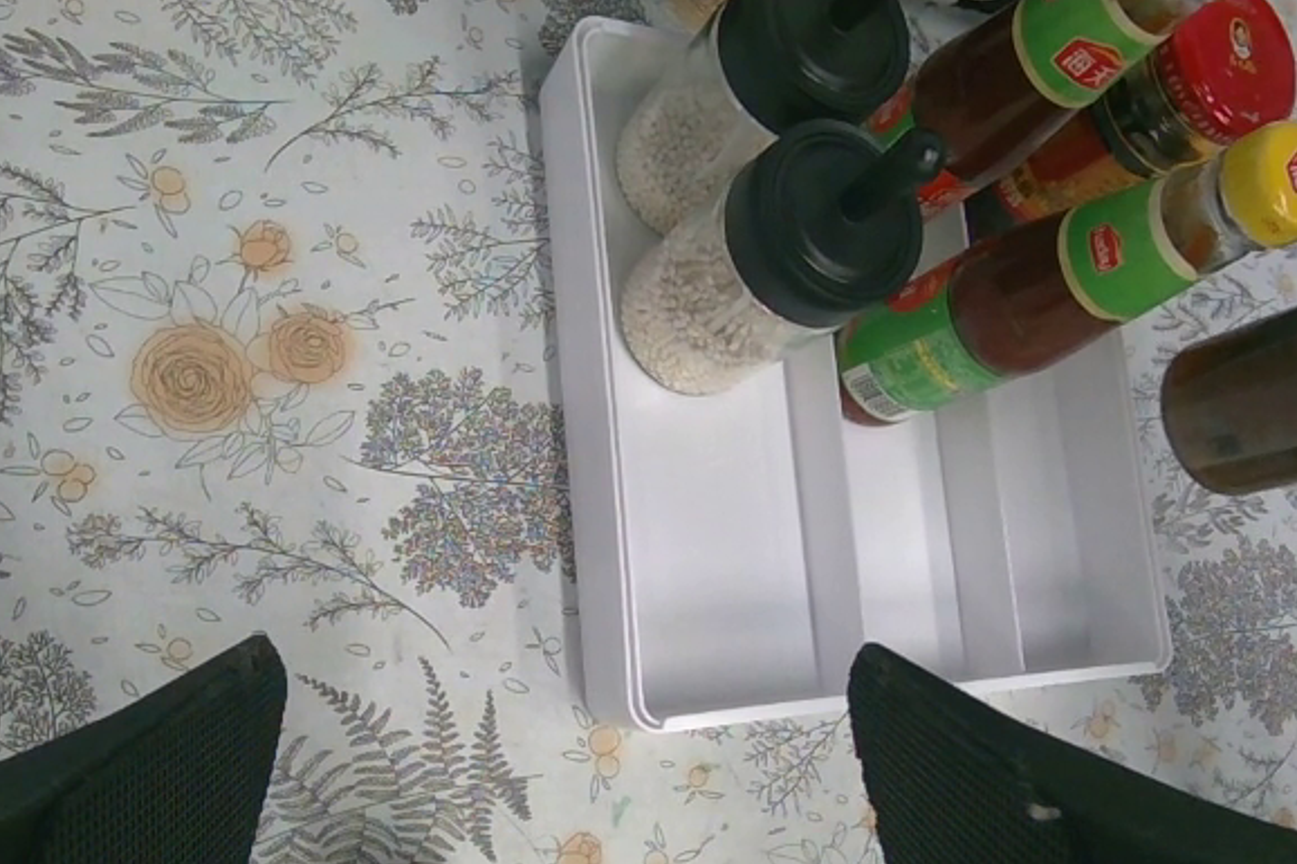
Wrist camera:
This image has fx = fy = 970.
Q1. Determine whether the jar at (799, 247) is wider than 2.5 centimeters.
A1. Yep

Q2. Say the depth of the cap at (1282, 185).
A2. 25.6 centimeters

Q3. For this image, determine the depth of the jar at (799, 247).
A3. 29.8 centimeters

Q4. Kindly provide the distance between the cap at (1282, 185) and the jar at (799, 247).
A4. 12.8 centimeters

